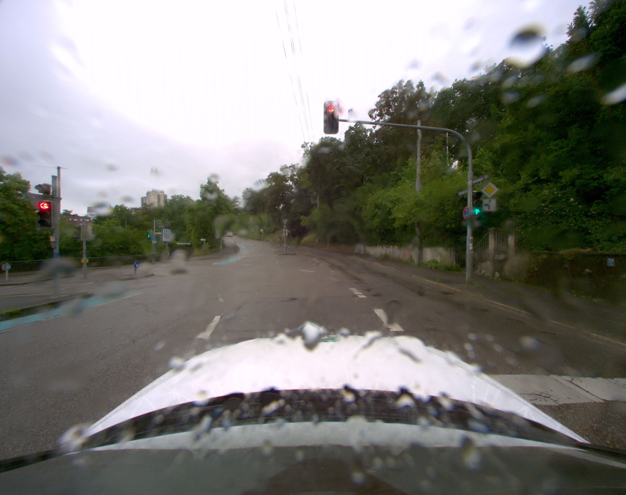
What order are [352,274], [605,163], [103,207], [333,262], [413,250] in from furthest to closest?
1. [103,207]
2. [333,262]
3. [413,250]
4. [352,274]
5. [605,163]

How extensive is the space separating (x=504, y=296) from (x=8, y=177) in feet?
122

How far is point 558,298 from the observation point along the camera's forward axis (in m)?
6.10

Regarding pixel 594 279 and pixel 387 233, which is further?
pixel 387 233

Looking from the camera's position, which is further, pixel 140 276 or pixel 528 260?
pixel 140 276

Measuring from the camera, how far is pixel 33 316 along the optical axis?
19.6 feet

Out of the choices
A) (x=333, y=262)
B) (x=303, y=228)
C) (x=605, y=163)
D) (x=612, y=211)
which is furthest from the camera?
(x=303, y=228)

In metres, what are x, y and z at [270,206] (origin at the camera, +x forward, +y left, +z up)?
(55.03, 10.93, 9.30)

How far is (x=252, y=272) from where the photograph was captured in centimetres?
1330

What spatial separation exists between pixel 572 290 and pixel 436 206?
6.27m

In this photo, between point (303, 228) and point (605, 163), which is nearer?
point (605, 163)

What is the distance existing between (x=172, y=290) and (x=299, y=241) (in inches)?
1664

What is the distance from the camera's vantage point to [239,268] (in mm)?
15525

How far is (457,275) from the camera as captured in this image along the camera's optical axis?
33.7ft

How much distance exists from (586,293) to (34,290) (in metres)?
20.7

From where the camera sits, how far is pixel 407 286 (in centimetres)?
889

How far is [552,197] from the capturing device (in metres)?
7.08

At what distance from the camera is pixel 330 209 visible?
33.7m

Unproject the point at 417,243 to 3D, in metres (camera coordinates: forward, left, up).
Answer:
(15.15, -6.46, 0.19)

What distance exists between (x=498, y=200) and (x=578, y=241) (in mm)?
3198

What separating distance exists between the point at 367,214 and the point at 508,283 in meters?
14.8

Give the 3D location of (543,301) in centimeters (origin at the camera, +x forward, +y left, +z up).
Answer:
(590, -569, -137)

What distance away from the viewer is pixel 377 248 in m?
23.4
